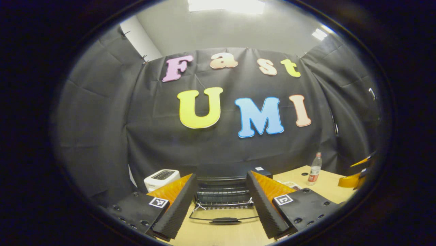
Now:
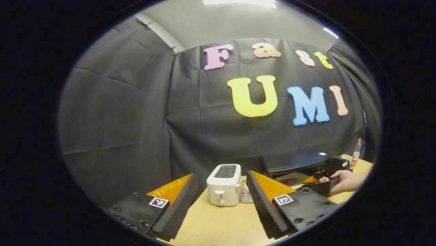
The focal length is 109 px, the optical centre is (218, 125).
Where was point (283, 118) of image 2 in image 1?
[228, 130]
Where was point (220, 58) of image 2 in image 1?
[178, 70]
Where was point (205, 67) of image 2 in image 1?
[163, 78]
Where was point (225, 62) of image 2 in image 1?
[182, 73]
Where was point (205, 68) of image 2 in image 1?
[163, 80]
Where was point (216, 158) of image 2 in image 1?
[165, 164]
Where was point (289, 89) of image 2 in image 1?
[236, 101]
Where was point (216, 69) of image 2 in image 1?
[171, 81]
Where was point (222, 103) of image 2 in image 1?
[171, 114]
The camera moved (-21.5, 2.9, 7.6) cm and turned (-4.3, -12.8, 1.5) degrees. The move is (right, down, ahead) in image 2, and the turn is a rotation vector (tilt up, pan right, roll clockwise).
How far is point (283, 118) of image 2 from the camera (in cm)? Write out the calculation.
In image 1: (228, 130)
Lens distortion: too large to triangulate
Depth by eye ~ 63.1 cm
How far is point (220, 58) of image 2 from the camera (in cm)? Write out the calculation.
In image 1: (178, 70)
Lens distortion: too large to triangulate
Depth by eye ~ 84.4 cm
